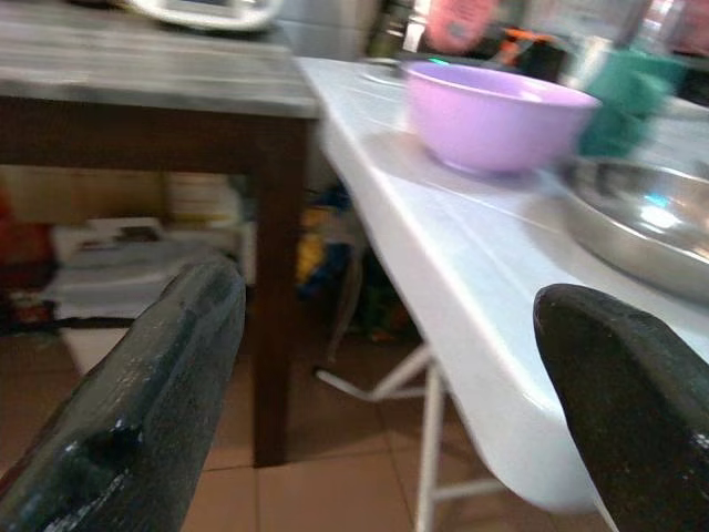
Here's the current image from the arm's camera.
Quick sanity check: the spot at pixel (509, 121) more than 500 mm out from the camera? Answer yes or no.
no

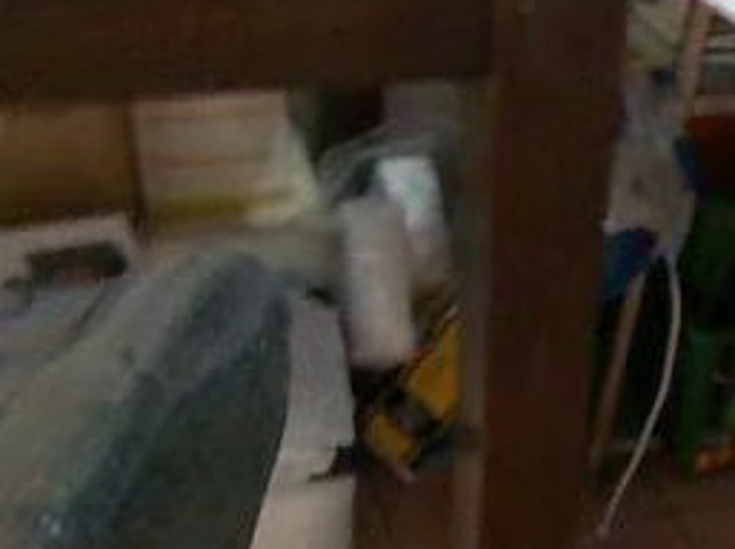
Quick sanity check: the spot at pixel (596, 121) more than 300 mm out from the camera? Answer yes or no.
yes

